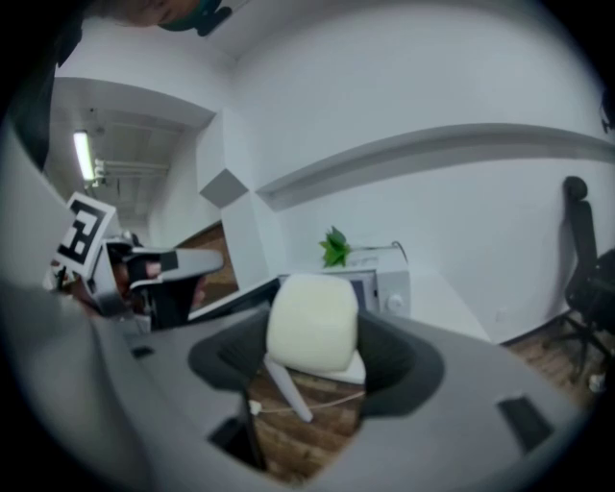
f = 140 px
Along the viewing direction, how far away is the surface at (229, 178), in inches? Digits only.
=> 30.7
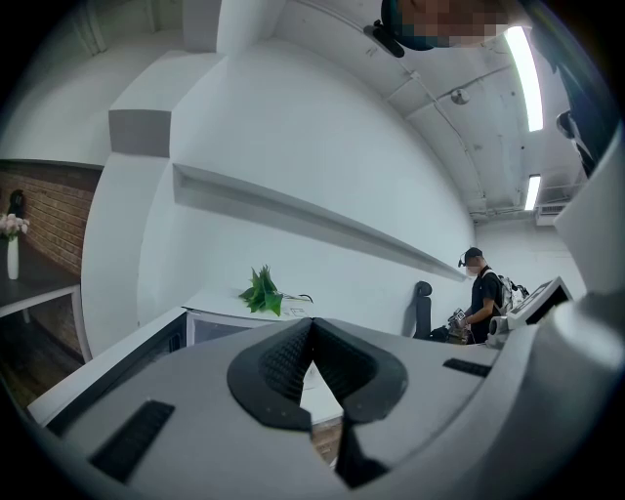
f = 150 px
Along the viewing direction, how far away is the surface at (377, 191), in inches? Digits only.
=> 37.1
